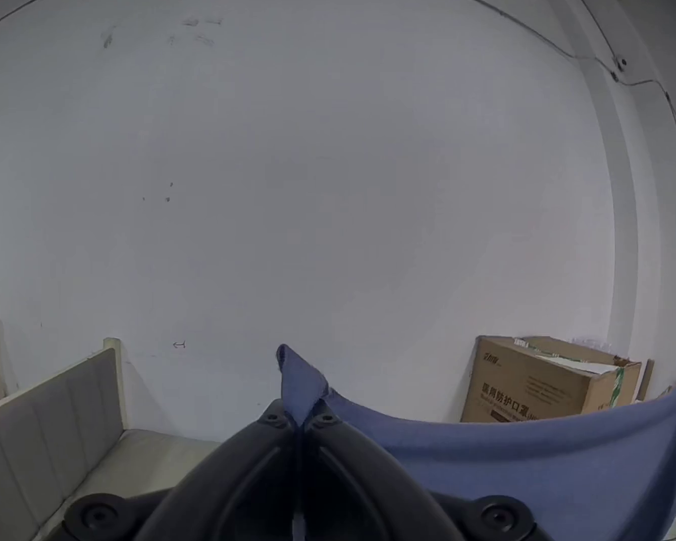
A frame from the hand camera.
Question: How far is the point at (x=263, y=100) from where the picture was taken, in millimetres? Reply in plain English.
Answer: From the viewpoint of this photo, the point at (x=263, y=100) is 993 mm away.

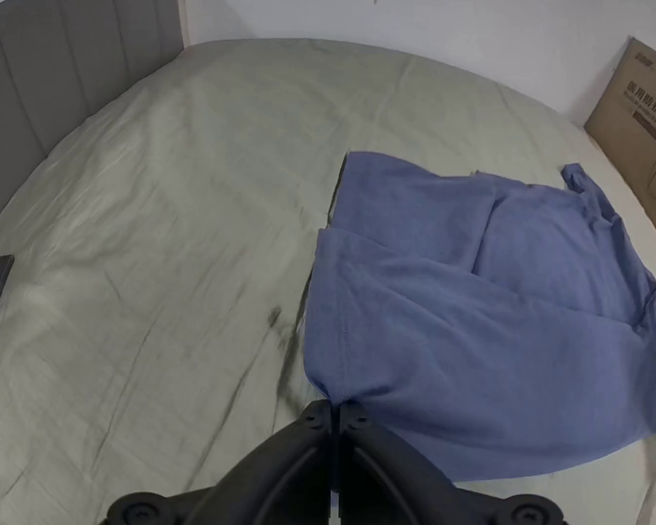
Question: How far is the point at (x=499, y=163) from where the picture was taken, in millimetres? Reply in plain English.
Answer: From the viewpoint of this photo, the point at (x=499, y=163) is 353 mm away.

